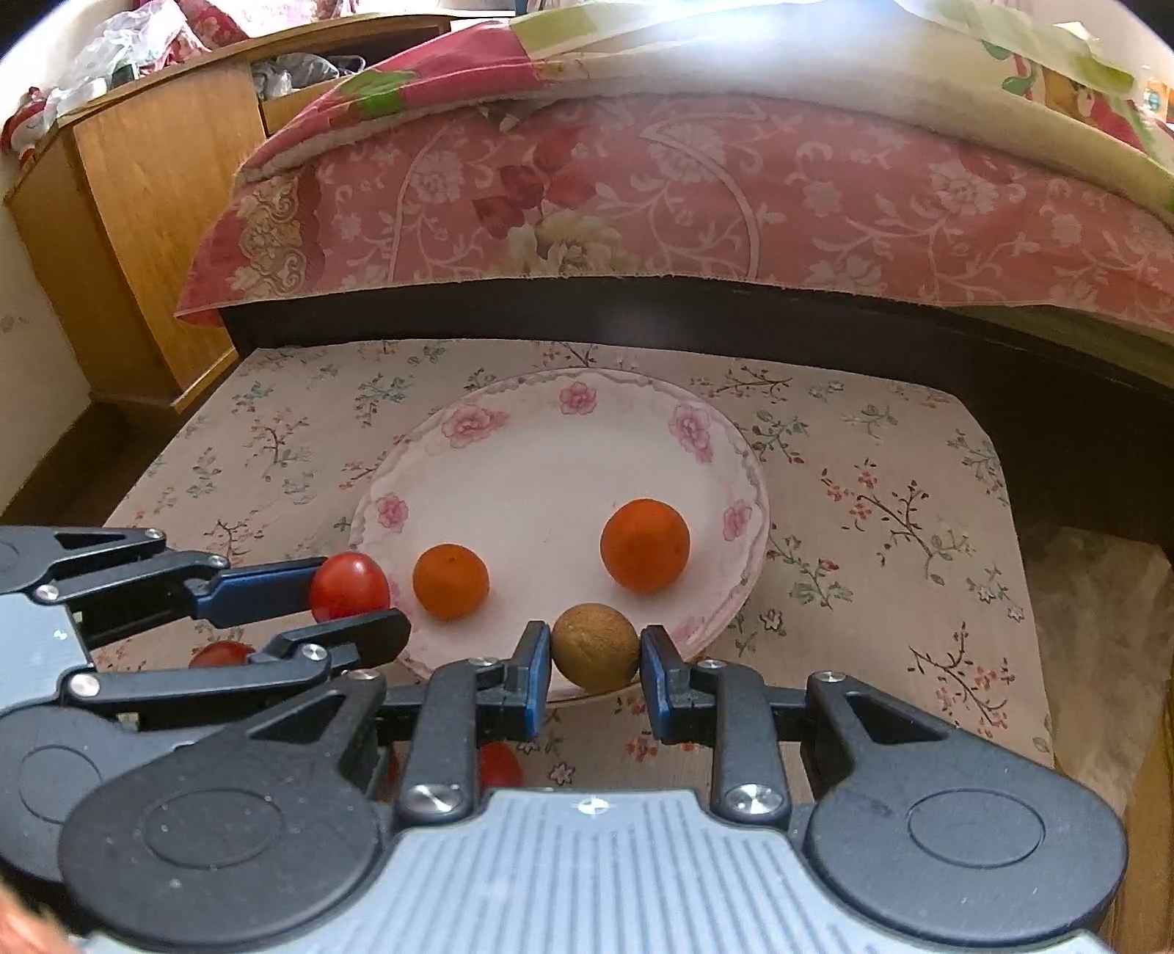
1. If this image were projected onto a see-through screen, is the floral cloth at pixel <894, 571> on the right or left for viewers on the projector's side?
right
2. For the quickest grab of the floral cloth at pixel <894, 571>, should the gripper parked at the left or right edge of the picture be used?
right
